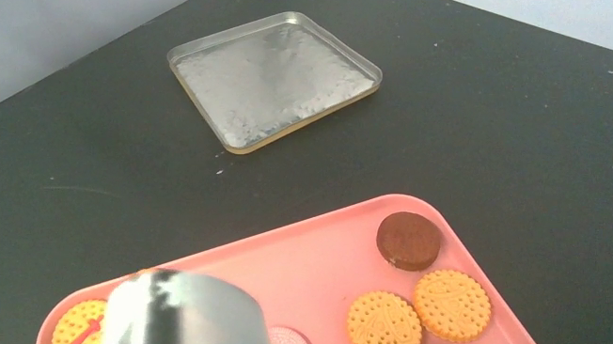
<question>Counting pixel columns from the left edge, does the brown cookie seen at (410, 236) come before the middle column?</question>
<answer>No</answer>
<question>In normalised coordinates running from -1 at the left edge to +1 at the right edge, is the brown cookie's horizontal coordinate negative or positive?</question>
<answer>Positive</answer>
